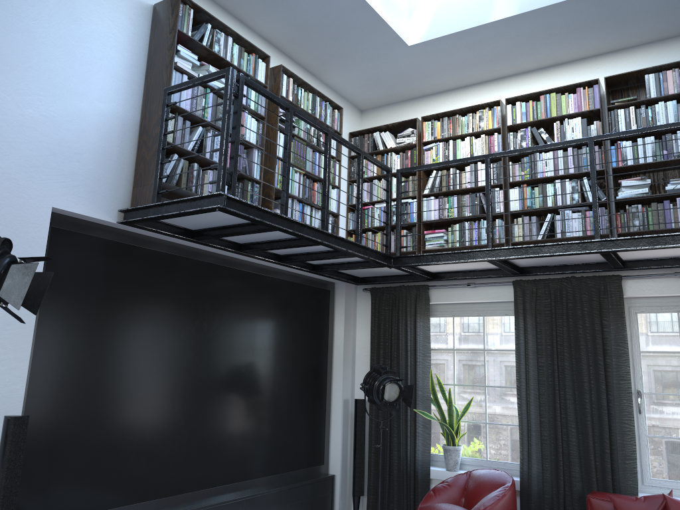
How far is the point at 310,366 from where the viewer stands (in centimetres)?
588

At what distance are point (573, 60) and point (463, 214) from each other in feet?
6.06

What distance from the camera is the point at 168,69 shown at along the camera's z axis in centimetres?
417

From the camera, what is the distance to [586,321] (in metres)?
5.14

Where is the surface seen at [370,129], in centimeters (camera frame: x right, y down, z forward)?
(35, -114, 661)

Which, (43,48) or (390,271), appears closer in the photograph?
(43,48)

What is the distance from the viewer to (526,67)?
5.92 metres

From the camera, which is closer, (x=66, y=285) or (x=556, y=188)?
(x=66, y=285)

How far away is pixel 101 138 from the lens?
3945 mm

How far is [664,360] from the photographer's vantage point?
4.96 m

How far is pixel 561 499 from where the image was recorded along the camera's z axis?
4911mm

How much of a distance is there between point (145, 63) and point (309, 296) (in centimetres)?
275

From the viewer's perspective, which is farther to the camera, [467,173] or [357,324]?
[357,324]

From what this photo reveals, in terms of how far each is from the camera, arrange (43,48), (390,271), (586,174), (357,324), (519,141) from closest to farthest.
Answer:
(43,48) → (586,174) → (519,141) → (390,271) → (357,324)

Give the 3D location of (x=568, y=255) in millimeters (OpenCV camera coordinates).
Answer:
(1927, 208, 4971)

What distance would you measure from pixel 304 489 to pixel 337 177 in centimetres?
300

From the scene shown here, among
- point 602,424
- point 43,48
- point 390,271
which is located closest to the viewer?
point 43,48

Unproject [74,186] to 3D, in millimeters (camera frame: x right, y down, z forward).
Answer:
(-1688, -282, 3735)

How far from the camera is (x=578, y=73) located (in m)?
5.73

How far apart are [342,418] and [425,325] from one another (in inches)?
50.9

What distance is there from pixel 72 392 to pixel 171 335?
860 mm

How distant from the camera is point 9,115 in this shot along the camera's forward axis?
3430 millimetres

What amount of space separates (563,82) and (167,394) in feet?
15.1
